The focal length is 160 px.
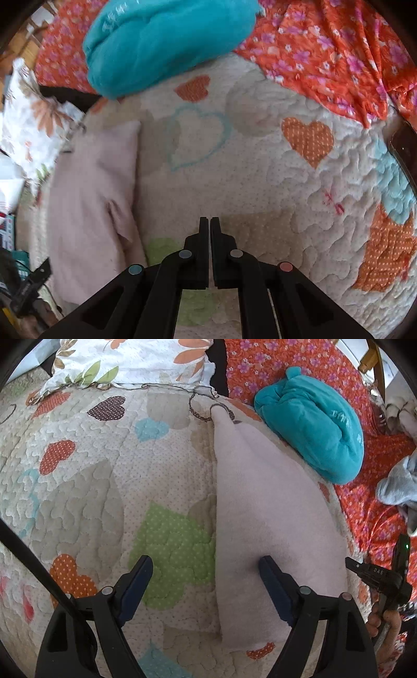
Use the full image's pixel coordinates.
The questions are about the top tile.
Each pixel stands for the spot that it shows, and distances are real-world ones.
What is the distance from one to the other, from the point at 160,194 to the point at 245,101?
14.5cm

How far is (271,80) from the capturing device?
0.548 ft

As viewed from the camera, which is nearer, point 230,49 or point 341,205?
point 341,205

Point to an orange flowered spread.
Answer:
(338, 52)

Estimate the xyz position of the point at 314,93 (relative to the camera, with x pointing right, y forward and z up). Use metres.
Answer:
(0.128, 0.136, 0.101)

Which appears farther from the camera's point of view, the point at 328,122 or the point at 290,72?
the point at 290,72

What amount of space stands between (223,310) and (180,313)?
1.68 inches

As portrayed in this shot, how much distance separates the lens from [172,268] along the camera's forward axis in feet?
0.21

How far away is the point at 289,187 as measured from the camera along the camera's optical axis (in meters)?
0.12

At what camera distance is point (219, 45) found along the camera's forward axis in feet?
0.60

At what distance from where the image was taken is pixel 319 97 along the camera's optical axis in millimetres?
132

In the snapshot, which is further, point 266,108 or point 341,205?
point 266,108

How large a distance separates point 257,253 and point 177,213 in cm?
8.4

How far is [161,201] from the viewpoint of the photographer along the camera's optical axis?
0.16m

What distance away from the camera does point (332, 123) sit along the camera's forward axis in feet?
0.40

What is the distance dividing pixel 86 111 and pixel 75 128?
6.4cm

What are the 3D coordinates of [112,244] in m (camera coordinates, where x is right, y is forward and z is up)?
(-0.093, 0.132, -0.066)

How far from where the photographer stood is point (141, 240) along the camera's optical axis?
0.513 ft
